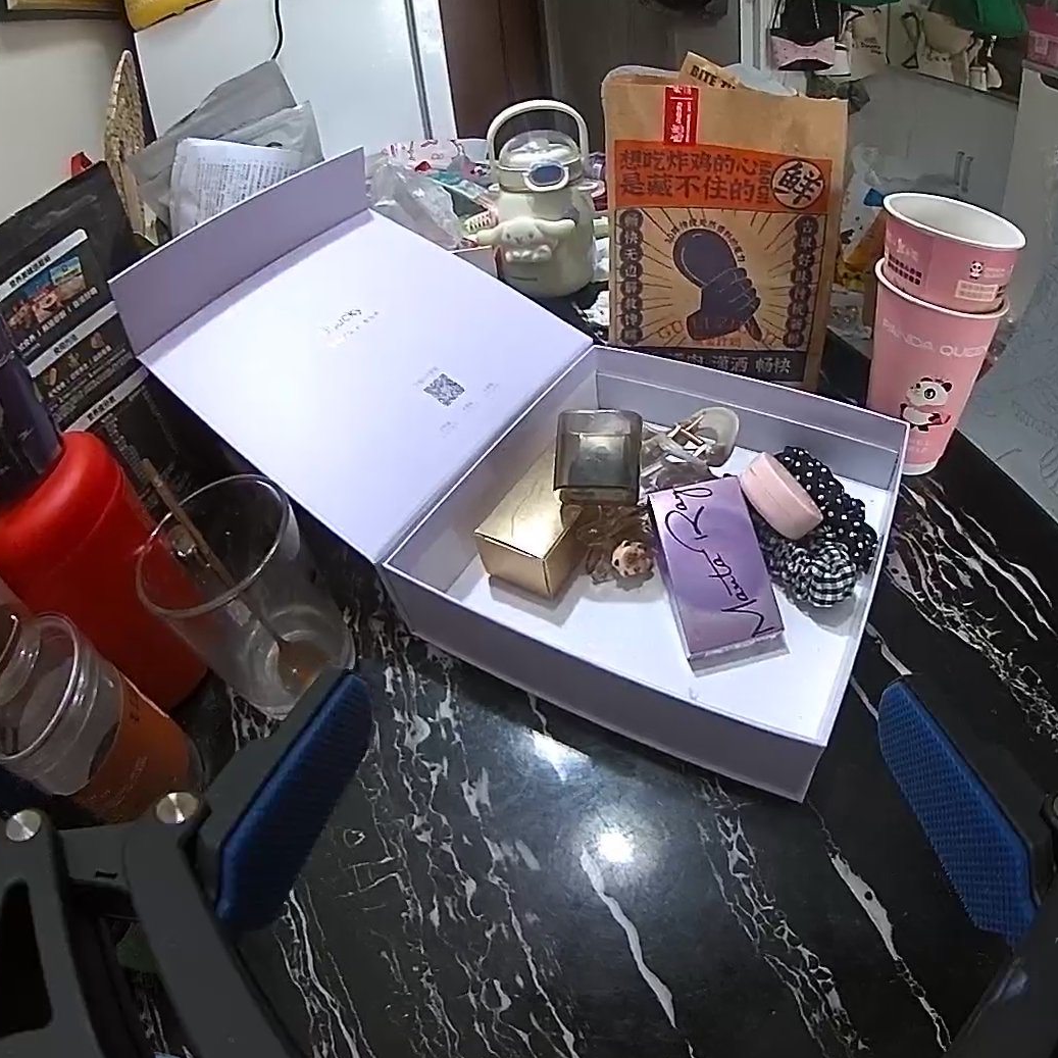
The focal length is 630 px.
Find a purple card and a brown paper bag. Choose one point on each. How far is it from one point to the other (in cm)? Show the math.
Purple card: at (715, 574), depth ≈ 31.1 cm
Brown paper bag: at (726, 183), depth ≈ 35.0 cm
Offset in the image plane ≈ 23.3 cm
Depth offset = 35.0 - 31.1 = 3.9 cm
Straight-line distance = √(offset in the image plane² + depth offset²) = √(23.3² + 3.9²) = 23.6 cm
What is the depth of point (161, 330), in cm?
30.9
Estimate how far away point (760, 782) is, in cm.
25.3
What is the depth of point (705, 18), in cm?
176.8
